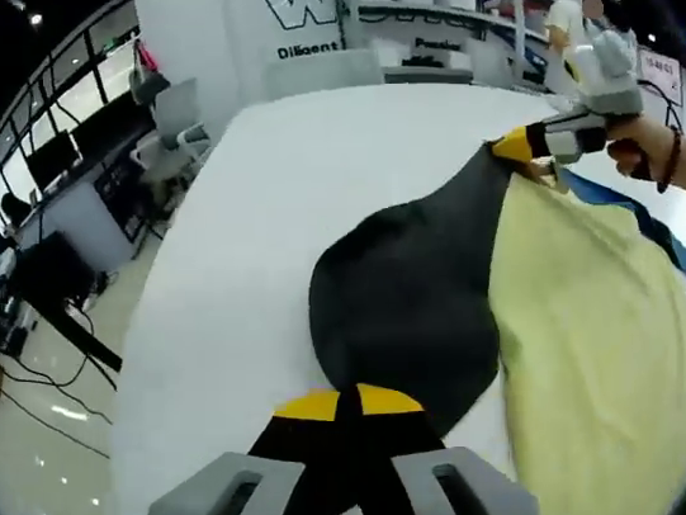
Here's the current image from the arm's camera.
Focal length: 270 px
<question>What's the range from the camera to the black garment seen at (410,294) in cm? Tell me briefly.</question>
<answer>It's roughly 15.6 centimeters from the lens.</answer>
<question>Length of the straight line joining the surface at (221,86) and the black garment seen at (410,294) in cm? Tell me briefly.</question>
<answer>Best guess: 243.2 centimeters.</answer>
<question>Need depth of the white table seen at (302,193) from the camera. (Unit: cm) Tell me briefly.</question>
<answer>30.5 centimeters or so.</answer>
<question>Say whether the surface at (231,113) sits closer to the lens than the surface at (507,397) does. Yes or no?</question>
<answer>no</answer>
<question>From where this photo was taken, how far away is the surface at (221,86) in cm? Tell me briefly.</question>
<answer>Roughly 177.4 centimeters.</answer>
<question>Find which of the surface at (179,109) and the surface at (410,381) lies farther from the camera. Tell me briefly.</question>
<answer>The surface at (179,109) is farther.</answer>
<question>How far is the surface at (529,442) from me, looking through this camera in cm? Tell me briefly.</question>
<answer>The surface at (529,442) sits about 9.8 centimeters away.</answer>
